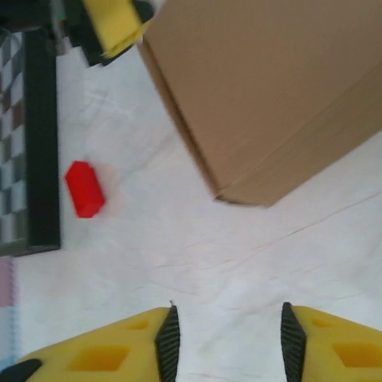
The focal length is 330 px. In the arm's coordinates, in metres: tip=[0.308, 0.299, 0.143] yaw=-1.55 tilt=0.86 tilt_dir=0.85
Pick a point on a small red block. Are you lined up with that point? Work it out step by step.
Small red block: pixel (85, 189)
Going straight down, the gripper lands at: (376, 270)
Error right in the picture ≈ -0.303 m
Error up in the picture ≈ 0.072 m
Picture right, in the arm's axes = (cos(yaw), sin(yaw)) = (cos(-1.55), sin(-1.55)) = (0.021, -1.000)
Picture up, in the arm's axes = (-sin(yaw), cos(yaw)) = (1.000, 0.021)
Move = error right × picture right + error up × picture up = -0.303 × (0.021, -1.000) + 0.072 × (1.000, 0.021) = (0.066, 0.305) m
Goal = tip + move = (0.308, 0.299) + (0.066, 0.305) = (0.374, 0.604) m
Distance to move = √(0.066² + 0.305²) = 0.312 m
Lined up (within 0.02 m)? 0.312 ≥ 0.02, so no
